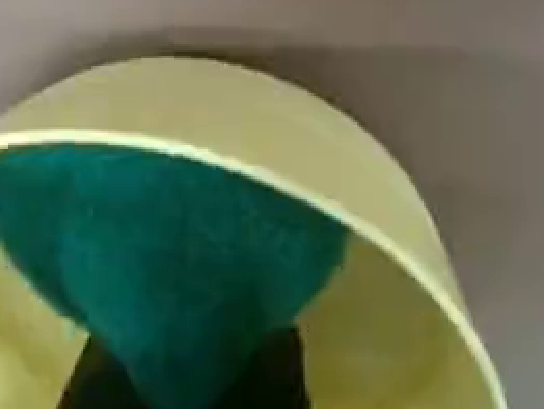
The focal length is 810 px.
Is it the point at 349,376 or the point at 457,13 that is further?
the point at 349,376

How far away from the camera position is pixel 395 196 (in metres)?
0.129

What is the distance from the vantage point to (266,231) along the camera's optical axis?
12.7cm

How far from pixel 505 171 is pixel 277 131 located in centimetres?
5.3

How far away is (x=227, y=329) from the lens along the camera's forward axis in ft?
0.415

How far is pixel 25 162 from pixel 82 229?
0.59 inches

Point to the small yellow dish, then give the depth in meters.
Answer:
(416, 360), 0.168 meters

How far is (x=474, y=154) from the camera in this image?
0.151m

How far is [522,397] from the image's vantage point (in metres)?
0.188

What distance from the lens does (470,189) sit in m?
0.156

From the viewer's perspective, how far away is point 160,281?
0.125 m

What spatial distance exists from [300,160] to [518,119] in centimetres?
5.1

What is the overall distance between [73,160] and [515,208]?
8.4 cm

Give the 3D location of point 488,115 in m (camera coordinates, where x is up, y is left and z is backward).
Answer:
(0.016, -0.039, -0.145)

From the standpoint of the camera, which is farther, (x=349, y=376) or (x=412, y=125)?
(x=349, y=376)

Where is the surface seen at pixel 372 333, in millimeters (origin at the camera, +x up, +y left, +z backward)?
(-26, -21, -173)

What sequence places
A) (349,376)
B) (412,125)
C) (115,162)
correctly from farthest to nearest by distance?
(349,376) → (412,125) → (115,162)

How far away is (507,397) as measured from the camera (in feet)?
0.618
